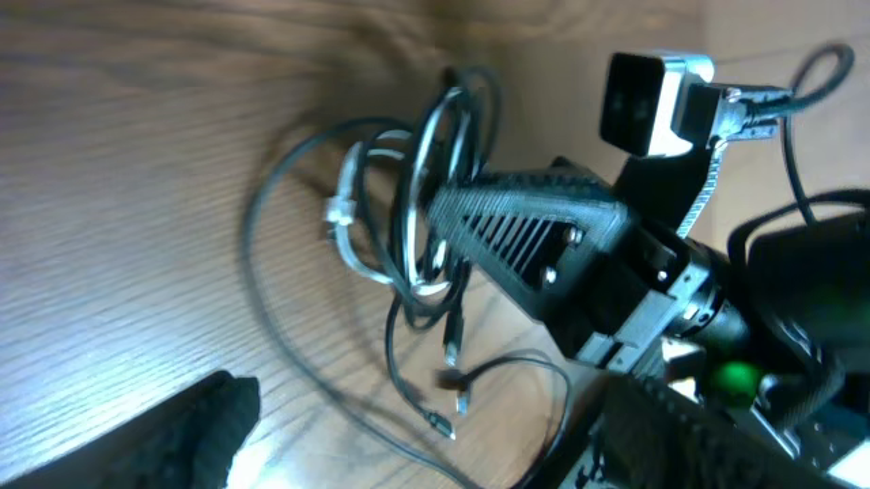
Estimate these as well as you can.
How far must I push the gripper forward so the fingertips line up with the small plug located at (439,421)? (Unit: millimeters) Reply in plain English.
164 millimeters in the pointing direction.
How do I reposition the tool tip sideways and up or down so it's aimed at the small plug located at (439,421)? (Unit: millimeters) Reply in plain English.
The move is 1 millimeter right and 188 millimeters down.
